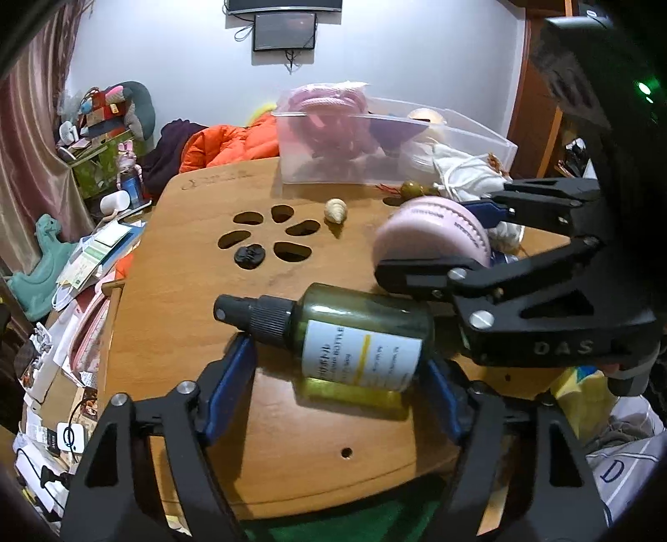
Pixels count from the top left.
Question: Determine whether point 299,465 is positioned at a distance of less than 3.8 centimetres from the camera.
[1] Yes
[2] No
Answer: [2]

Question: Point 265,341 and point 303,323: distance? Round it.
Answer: 2 centimetres.

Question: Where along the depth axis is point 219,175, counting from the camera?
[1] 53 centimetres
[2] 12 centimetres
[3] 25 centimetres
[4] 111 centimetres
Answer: [3]

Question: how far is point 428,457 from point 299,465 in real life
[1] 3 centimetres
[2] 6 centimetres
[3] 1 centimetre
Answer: [2]

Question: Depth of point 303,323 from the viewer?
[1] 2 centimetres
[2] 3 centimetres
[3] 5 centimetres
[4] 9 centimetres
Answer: [4]

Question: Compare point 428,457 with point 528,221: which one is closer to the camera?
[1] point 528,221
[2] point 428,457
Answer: [2]

